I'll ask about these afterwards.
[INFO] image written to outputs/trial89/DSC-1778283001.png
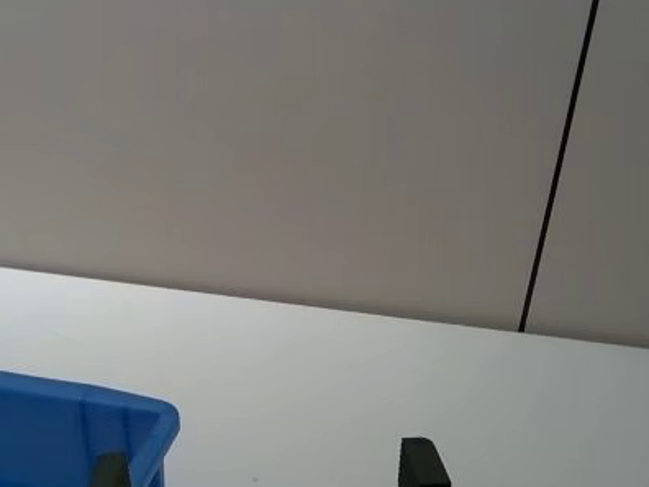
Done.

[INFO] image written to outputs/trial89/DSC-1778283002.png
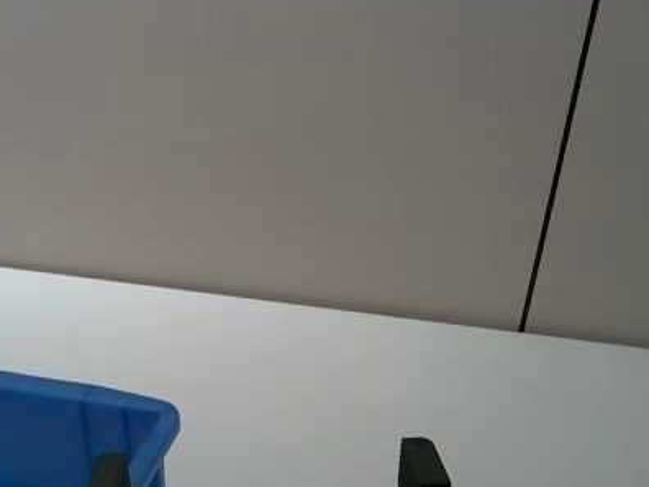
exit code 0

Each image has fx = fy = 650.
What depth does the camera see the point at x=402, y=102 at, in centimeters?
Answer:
49 centimeters
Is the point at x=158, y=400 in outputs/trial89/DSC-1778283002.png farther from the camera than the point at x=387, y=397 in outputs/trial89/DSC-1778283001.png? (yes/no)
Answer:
No
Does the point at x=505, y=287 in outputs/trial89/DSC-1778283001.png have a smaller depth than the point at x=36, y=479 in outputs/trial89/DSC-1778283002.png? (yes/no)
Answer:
No
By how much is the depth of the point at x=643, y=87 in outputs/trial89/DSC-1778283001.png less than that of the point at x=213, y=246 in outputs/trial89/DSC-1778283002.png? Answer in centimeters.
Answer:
9 centimeters
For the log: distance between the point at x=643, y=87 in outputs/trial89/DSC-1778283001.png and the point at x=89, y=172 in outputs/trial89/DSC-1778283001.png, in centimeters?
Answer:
42 centimeters
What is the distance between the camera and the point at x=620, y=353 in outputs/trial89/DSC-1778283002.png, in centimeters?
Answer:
52 centimeters
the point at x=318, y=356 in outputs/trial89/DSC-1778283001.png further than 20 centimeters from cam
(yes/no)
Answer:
Yes
